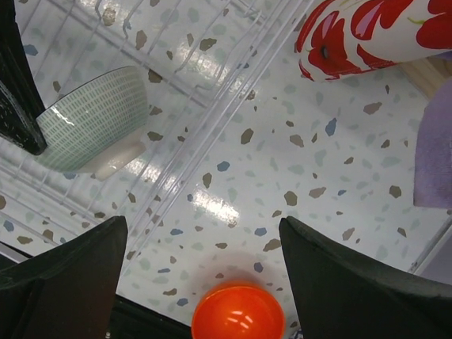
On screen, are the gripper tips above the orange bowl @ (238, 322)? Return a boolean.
True.

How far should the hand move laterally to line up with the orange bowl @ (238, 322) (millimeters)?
Best guess: 46 millimeters to the right.

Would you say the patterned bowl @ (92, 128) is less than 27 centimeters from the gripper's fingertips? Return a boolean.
true

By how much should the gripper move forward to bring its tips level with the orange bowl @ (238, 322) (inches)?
1.5 inches along the approach axis.

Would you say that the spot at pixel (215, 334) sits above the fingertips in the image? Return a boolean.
False.

